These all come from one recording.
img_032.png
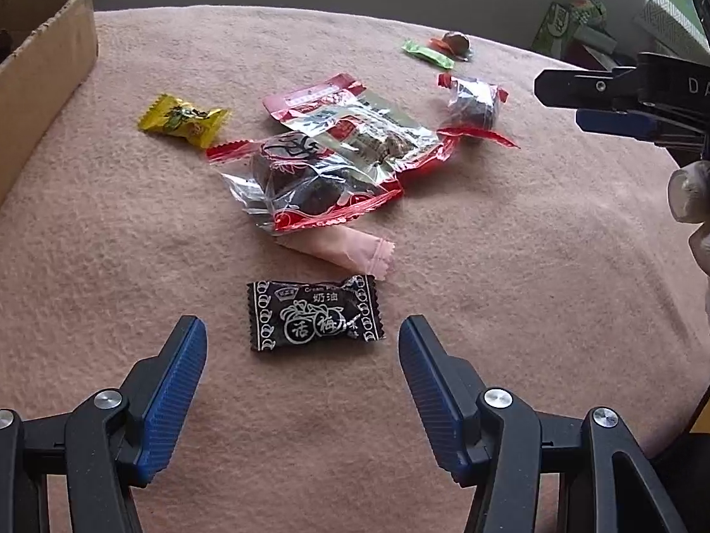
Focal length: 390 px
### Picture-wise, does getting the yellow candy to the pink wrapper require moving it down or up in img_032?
down

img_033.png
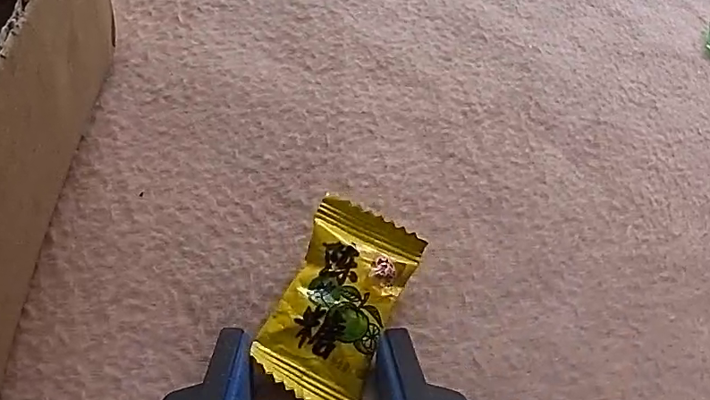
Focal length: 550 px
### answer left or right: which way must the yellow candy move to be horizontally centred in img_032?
right

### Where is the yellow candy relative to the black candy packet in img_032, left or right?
left

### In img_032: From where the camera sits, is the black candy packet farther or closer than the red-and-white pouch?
closer

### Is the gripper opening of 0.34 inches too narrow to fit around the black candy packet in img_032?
yes

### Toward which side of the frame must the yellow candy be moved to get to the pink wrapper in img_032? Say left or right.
right

